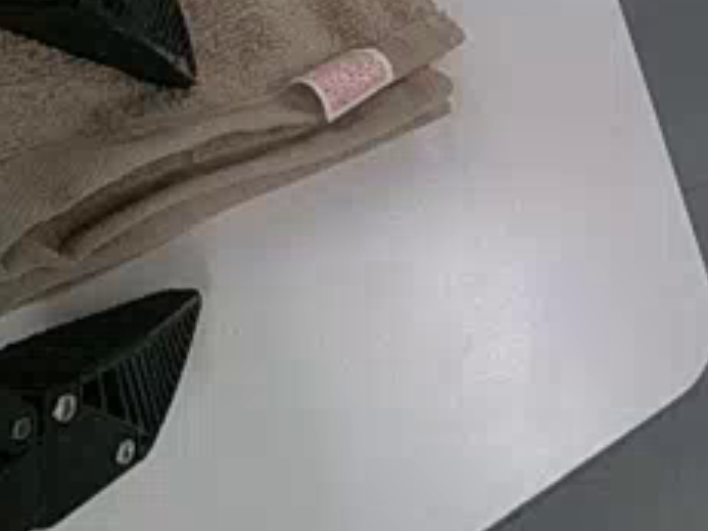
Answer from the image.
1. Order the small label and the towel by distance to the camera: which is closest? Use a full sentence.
Comparing the small label with the towel, the nearer to the camera is the towel.
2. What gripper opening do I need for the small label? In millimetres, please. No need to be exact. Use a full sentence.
The small label is roughly 17 mm across.
